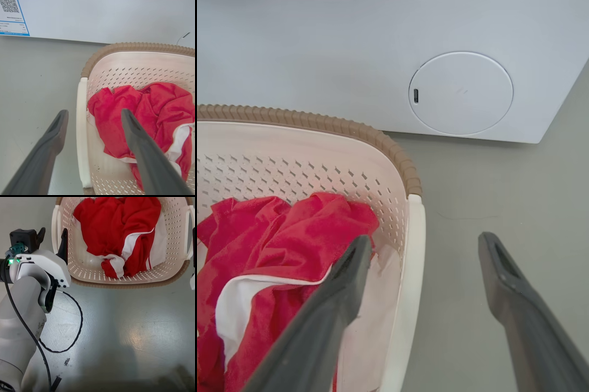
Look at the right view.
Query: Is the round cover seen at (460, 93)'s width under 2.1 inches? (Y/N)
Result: N
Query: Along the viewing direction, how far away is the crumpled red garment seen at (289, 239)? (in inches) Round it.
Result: Approximately 8 inches
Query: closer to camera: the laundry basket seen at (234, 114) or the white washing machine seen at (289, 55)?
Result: The laundry basket
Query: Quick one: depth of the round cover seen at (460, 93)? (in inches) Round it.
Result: Approximately 13 inches
